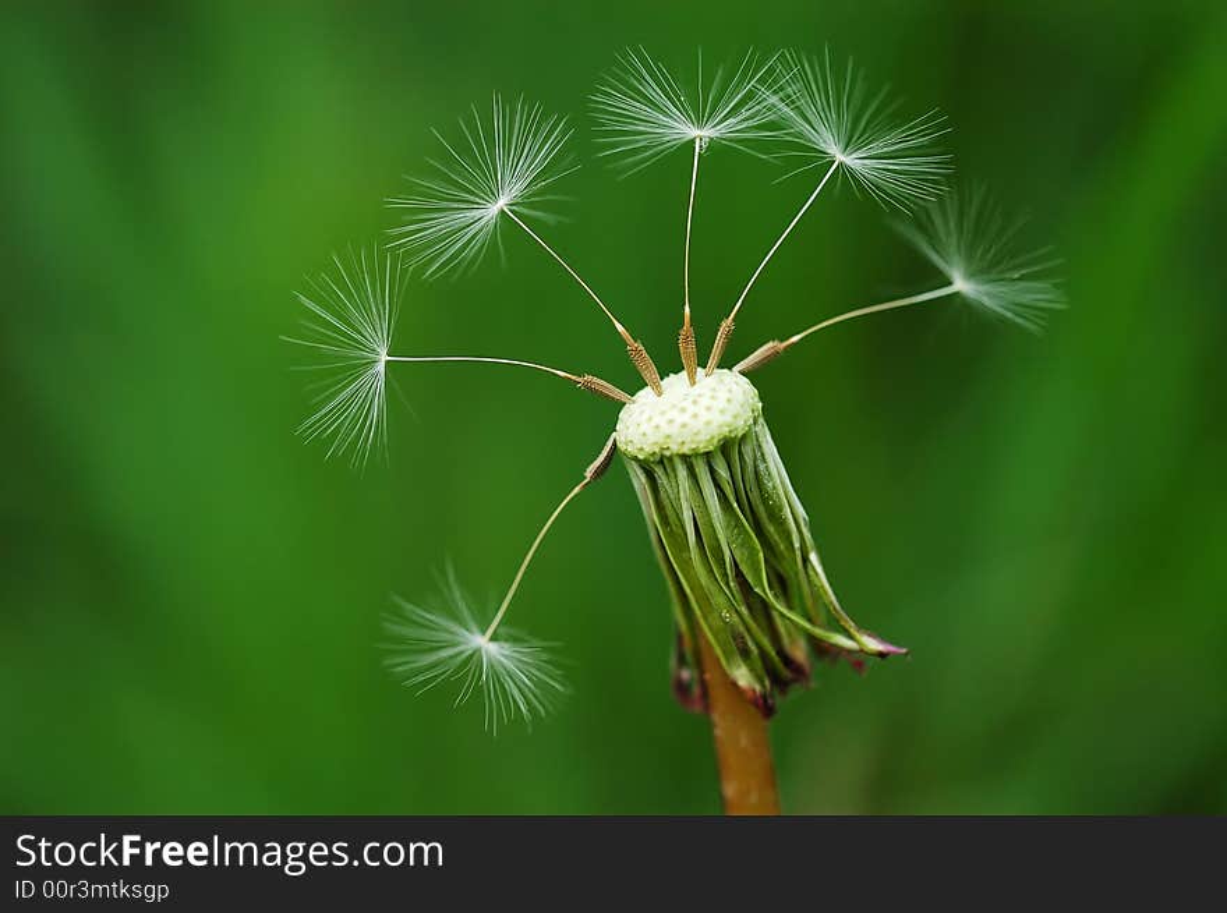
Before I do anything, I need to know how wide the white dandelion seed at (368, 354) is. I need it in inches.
About 0.6 in.
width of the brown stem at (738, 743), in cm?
Maybe 0.3 cm.
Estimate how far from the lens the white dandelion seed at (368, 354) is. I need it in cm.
13.7 cm or so.
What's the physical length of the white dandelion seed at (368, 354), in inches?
About 0.9 in, I think.
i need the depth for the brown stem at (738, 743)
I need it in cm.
The camera is 12.4 cm from the brown stem at (738, 743).
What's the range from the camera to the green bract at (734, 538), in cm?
Maybe 11.6 cm.
